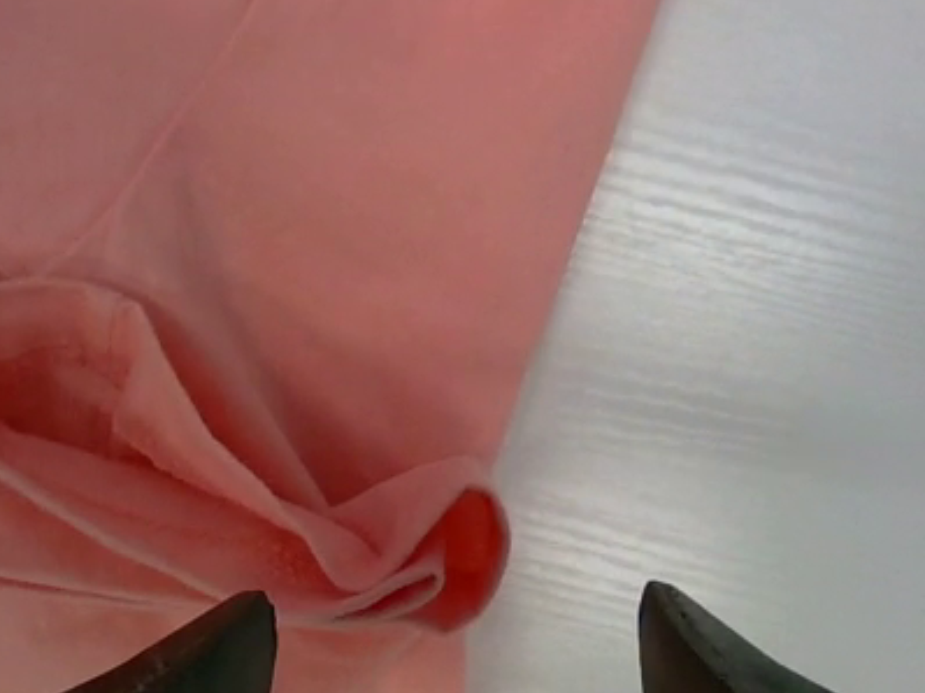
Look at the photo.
Looking down the gripper's axis, the fingertips are behind the pink cloth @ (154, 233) by 8.5 cm.
The off-center distance of the pink cloth from the gripper centerline is 6.5 cm to the left.
